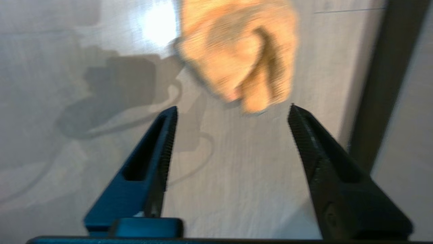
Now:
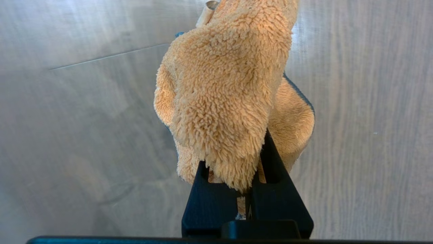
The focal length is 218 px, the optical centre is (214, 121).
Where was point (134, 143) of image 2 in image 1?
[66, 131]
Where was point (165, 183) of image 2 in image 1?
[101, 171]
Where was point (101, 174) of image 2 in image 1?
[21, 167]
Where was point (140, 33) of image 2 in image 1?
[78, 13]
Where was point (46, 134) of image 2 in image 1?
out of view
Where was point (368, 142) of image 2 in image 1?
[276, 127]
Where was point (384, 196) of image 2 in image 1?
[285, 167]
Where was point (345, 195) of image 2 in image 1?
[260, 169]
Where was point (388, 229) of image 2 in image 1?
[287, 192]
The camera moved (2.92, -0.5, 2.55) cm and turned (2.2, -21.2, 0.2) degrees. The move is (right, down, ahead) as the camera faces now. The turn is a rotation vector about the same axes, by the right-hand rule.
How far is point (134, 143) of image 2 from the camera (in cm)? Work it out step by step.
Match in image 1: (66, 131)
Lens distortion: small
Corrected for the turn = (66, 131) rotated by (-2.2, 21.2, -0.2) degrees = (164, 138)
Disparity in x = 164 − 134 = 30 px
Pixels from centre = 164 − 214 = -50 px
Depth = (focal length × move right − pixels from centre × move ahead) / disparity = (218 × 2.92 − (-50) × 2.55) / 30 = (636.56 − (-127.5)) / 30 = 764.06 / 30 = 25.5 cm
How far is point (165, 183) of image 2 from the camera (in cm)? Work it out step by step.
Match in image 1: (101, 171)
Lens distortion: small
Corrected for the turn = (101, 171) rotated by (-2.2, 21.2, -0.2) degrees = (190, 174)
Disparity in x = 190 − 165 = 25 px
Pixels from centre = 190 − 214 = -24 px
Depth = (focal length × move right − pixels from centre × move ahead) / disparity = (218 × 2.92 − (-24) × 2.55) / 25 = (636.56 − (-61.2)) / 25 = 697.76 / 25 = 27.9 cm
